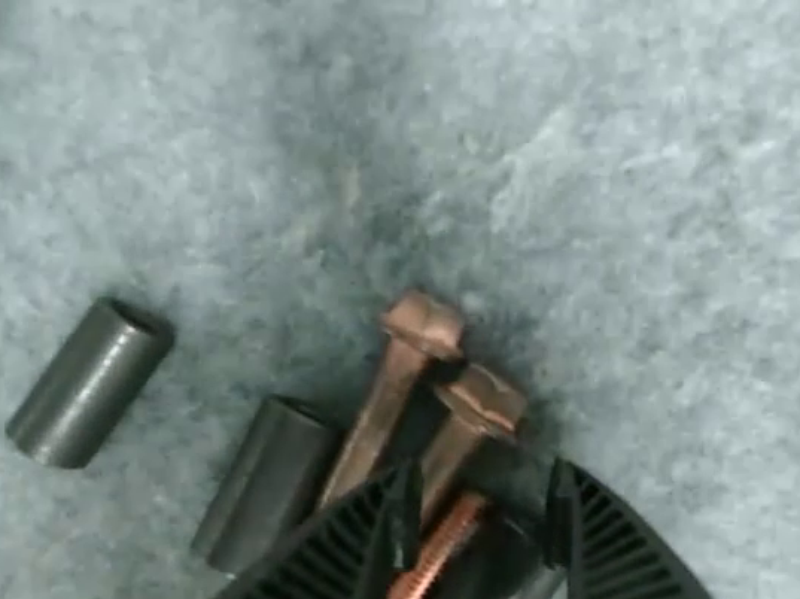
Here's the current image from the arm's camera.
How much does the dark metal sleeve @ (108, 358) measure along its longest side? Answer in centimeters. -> 3.5 cm
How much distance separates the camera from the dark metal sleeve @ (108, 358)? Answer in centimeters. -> 13.3 cm
